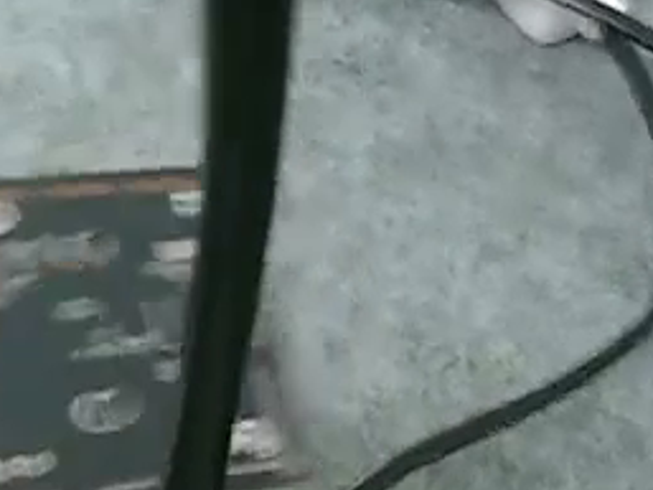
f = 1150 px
How much more depth does pixel [603, 140] have than pixel [105, 321]?
Answer: 6.4in
Give me the range from the camera to pixel [36, 92].
Answer: 11.6in
What's the 3D distance pixel [36, 92] to pixel [130, 161]?
Answer: 1.4in
Estimate the real-world distance between pixel [603, 140] and pixel [133, 468].
Answer: 7.9in
From this vantage point, how far off is pixel [473, 161]?
Answer: 11.2in
Depth reading at pixel [133, 468]?
Answer: 4.4in
